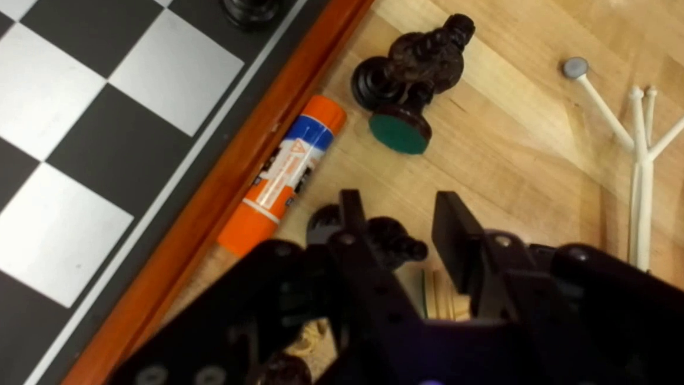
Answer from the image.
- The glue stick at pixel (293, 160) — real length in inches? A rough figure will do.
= 3
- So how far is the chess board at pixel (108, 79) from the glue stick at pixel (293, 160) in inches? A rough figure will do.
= 3
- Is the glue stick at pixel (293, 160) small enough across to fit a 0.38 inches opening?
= nope
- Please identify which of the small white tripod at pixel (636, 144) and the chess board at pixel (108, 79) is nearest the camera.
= chess board
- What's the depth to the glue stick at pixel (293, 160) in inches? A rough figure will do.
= 8
